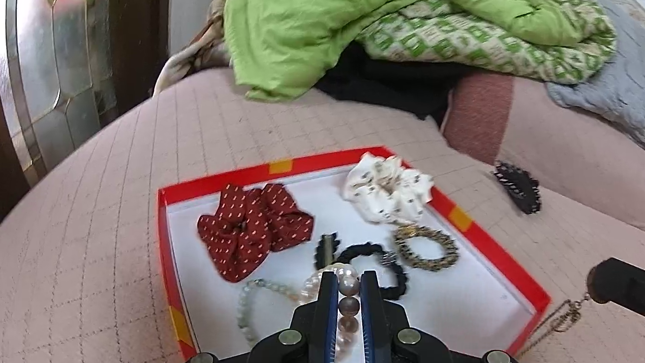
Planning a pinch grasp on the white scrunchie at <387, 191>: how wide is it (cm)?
Somewhere near 8.1 cm.
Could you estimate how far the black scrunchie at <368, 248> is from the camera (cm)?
Somewhere near 24.1 cm.
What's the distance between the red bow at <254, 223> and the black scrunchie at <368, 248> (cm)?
Around 9.8 cm.
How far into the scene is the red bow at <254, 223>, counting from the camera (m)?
It's about 0.199 m away.
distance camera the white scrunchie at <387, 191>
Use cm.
28.2 cm or so.
